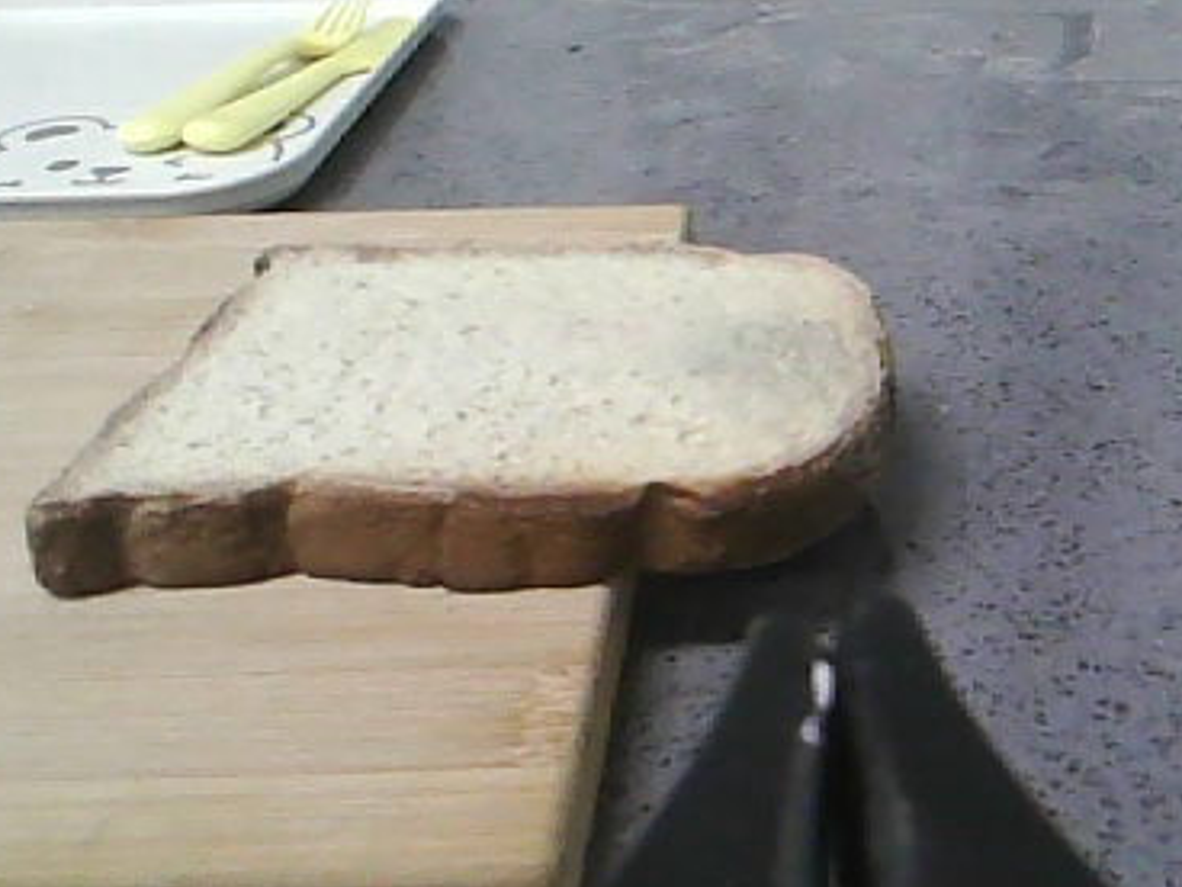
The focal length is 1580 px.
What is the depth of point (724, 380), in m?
0.291
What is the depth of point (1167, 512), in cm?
30.5
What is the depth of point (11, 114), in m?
0.560
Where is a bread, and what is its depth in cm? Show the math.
Location: (467, 419)
Endpoints: (106, 422), (889, 410)
Span in the image = √((889 - 106)² + (422 - 410)²) = 783 px
Real span ≈ 13.9 cm
Depth = focal length · real span / span in the image = 1580 · 13.9 / 783 = 28.0 cm
